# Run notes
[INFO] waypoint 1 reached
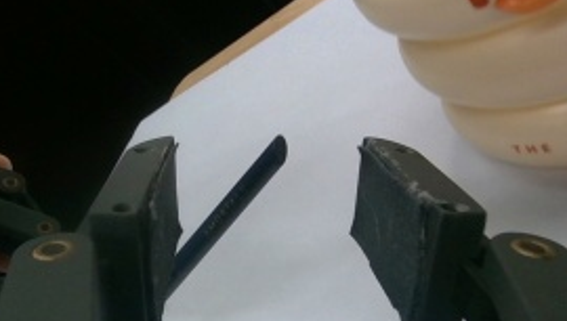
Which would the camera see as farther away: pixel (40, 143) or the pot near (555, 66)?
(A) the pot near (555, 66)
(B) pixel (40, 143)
(B) pixel (40, 143)
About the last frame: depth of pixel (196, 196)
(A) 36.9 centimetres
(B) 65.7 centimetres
(A) 36.9 centimetres
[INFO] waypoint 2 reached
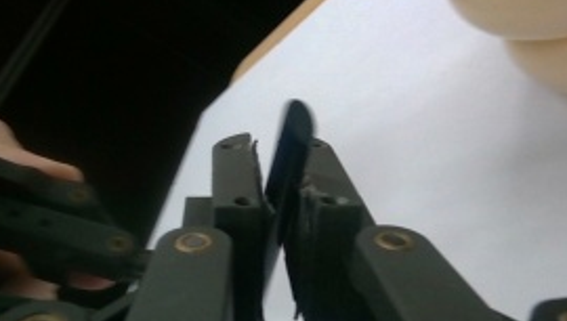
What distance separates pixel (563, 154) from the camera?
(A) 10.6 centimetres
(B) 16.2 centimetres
(B) 16.2 centimetres
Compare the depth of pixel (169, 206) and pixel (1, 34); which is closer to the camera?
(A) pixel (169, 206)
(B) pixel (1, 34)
(A) pixel (169, 206)
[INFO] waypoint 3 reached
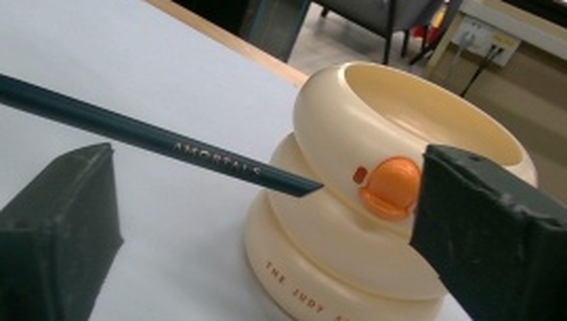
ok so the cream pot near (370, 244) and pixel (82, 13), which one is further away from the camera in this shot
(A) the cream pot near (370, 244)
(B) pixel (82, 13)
(B) pixel (82, 13)
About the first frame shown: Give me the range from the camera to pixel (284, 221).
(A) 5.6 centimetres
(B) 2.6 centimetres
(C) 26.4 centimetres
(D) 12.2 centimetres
(C) 26.4 centimetres
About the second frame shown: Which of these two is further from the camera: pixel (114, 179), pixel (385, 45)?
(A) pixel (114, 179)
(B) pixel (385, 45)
(A) pixel (114, 179)
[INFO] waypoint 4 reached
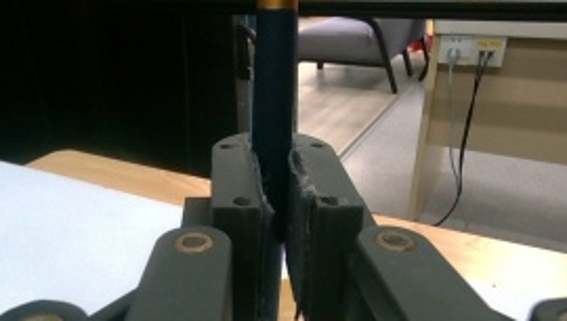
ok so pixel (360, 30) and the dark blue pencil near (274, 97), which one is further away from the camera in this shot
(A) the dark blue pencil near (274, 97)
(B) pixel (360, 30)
(B) pixel (360, 30)
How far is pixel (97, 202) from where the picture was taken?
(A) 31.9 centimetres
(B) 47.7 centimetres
(B) 47.7 centimetres
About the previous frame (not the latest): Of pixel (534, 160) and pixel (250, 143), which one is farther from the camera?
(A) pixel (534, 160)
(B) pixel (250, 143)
(A) pixel (534, 160)
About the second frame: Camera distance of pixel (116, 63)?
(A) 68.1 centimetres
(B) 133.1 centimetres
(B) 133.1 centimetres
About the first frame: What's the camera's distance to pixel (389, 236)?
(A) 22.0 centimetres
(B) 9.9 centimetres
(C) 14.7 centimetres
(B) 9.9 centimetres
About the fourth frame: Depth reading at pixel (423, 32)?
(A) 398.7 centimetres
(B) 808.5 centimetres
(A) 398.7 centimetres
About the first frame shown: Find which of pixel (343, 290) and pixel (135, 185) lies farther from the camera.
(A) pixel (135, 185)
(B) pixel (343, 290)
(B) pixel (343, 290)
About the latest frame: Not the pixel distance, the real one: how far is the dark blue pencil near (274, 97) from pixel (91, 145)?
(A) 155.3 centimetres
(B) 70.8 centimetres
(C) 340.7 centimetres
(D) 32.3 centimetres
(A) 155.3 centimetres
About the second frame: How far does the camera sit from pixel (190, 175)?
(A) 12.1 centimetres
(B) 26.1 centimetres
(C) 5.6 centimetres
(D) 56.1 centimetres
(D) 56.1 centimetres
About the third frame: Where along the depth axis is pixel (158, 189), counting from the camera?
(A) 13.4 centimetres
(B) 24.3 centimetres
(B) 24.3 centimetres
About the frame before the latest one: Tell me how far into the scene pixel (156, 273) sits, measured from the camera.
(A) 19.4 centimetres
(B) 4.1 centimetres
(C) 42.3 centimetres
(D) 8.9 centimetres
(A) 19.4 centimetres
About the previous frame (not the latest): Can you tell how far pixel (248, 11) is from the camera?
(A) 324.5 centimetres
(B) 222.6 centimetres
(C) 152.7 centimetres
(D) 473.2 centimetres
(C) 152.7 centimetres
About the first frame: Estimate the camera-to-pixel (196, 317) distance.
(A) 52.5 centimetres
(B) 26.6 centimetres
(B) 26.6 centimetres
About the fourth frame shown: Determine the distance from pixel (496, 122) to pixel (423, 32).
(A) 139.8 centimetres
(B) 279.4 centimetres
(B) 279.4 centimetres
